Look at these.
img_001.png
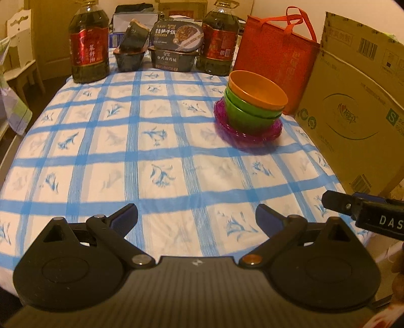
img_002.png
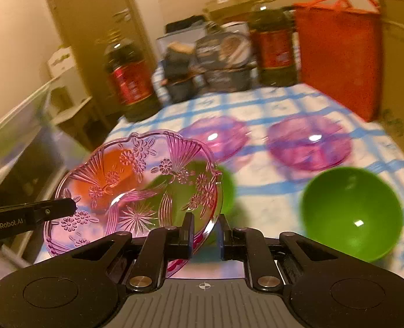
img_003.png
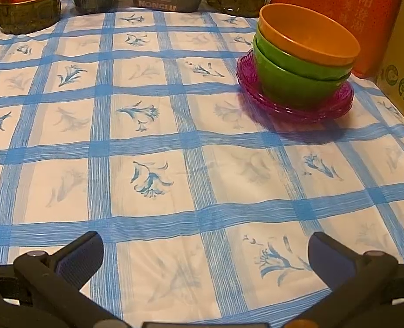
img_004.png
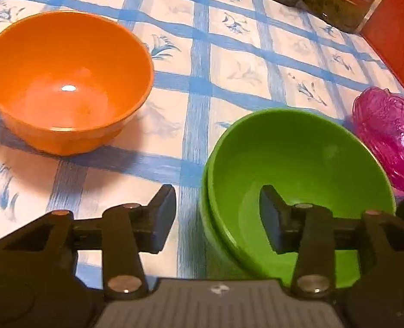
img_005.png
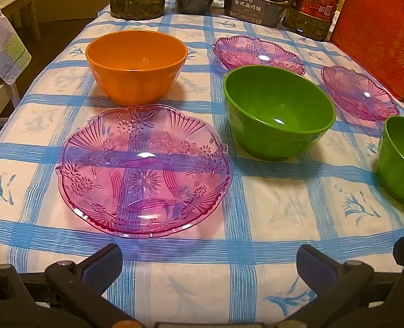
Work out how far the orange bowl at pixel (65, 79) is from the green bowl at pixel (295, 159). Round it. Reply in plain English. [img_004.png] Around 9 inches.
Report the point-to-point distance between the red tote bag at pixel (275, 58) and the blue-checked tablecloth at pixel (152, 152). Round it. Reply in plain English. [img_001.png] Approximately 20 inches.
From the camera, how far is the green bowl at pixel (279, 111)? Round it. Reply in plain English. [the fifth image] It's 16 inches away.
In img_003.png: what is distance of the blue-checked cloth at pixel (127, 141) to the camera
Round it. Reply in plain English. Roughly 16 inches.
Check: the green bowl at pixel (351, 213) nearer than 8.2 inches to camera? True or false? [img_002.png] false
